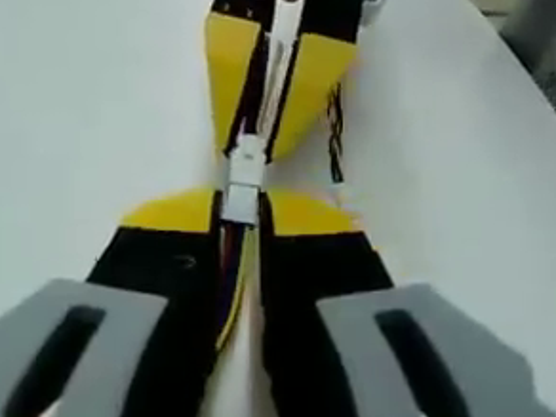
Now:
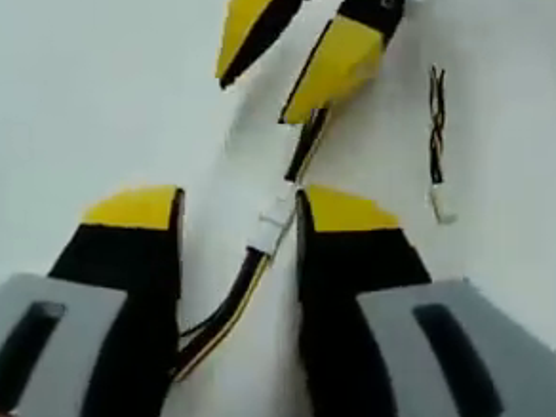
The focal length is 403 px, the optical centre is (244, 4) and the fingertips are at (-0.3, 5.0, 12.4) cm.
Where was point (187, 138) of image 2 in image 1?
[126, 163]
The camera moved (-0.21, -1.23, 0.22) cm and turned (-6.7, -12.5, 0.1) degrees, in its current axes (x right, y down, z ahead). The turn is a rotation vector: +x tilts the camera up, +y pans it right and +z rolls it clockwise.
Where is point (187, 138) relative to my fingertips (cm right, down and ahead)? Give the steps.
Match in image 1: (126, 163)
Lens distortion: too large to triangulate
Estimated depth ≈ 19.3 cm
Right of the camera ≈ -2.8 cm
Down from the camera ≈ 6.7 cm
Offset = (right, down, depth) - fingertips = (-2.8, 6.7, 19.3) - (-0.3, 5.0, 12.4) = (-2.5, 1.7, 6.9) cm
Between the fingers? no
